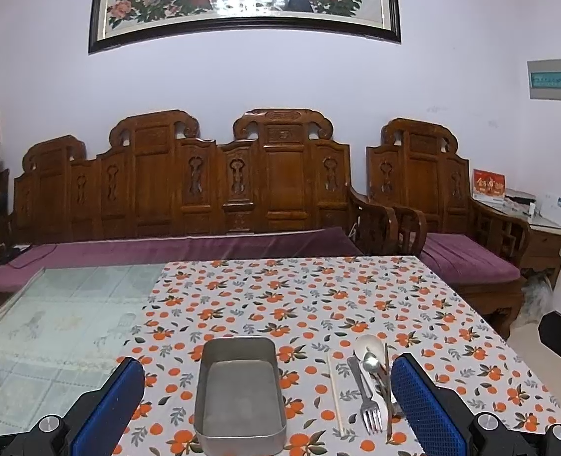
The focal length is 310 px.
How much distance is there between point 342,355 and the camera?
533mm

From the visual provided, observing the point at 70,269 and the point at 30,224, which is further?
the point at 30,224

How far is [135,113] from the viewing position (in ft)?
4.939

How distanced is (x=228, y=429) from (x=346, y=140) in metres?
1.554

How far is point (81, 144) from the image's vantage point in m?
1.491

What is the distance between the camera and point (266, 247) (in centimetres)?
139.9

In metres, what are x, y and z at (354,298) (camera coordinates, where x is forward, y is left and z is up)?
(0.737, -0.188, -0.173)

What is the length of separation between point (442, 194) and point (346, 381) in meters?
1.534

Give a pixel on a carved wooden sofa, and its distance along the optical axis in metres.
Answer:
[189,193], 1.555 metres

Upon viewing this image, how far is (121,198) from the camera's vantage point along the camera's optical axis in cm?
152.7

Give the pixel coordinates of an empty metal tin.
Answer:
[240, 397]

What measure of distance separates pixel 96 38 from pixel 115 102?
1.560 ft

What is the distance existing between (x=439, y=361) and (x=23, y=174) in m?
2.290

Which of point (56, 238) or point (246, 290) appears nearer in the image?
point (246, 290)

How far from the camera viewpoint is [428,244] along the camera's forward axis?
1.380 metres

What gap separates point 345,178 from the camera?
161.2 centimetres

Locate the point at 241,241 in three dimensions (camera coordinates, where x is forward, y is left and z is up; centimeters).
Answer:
(144.5, 18.5, -6.4)

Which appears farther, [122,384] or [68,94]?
[68,94]

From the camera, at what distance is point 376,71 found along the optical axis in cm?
154.0

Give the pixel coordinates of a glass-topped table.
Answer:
(70, 312)
